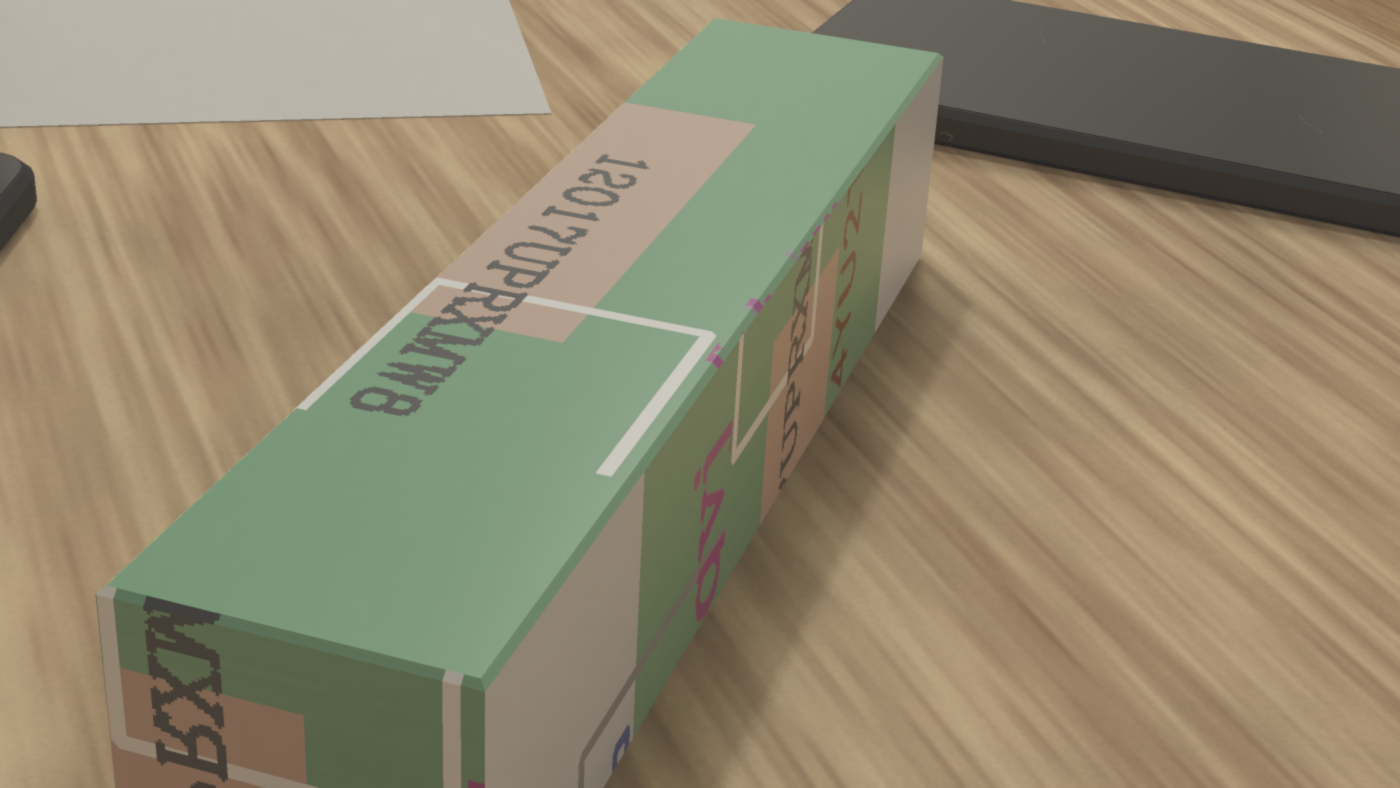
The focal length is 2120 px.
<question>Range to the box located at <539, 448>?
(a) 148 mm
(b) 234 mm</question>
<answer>b</answer>
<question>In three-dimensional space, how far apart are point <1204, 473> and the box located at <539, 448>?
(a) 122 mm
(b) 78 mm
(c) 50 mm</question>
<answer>a</answer>
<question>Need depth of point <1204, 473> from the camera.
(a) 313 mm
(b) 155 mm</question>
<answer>a</answer>
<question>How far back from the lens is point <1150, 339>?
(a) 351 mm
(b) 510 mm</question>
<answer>a</answer>
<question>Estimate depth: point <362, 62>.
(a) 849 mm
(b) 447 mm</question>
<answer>b</answer>
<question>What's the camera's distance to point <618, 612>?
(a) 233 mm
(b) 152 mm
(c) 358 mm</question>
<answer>a</answer>
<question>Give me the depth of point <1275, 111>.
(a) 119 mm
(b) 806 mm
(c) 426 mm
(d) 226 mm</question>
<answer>c</answer>
